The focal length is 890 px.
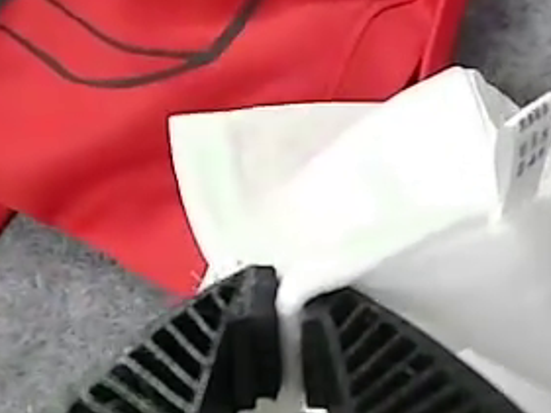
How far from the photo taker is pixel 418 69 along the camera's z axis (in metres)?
0.270

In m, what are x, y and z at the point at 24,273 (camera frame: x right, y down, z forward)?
(-0.087, 0.023, 0.319)

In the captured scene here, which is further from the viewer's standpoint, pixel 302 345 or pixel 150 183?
pixel 150 183

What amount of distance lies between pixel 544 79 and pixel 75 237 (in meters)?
0.171

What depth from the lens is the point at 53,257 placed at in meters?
0.318

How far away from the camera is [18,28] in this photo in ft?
0.866

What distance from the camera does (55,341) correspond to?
0.311 m

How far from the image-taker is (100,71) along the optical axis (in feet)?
0.856

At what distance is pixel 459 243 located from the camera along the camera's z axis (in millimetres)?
147

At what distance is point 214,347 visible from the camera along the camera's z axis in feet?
0.371

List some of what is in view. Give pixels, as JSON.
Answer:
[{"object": "white shirt", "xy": [504, 241]}]

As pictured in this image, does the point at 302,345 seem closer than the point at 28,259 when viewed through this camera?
Yes

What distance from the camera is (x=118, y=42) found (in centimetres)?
25.7

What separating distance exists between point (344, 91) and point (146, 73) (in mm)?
59

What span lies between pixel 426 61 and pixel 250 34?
0.053 meters

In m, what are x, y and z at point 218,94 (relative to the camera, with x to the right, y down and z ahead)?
(-0.017, -0.033, 0.260)
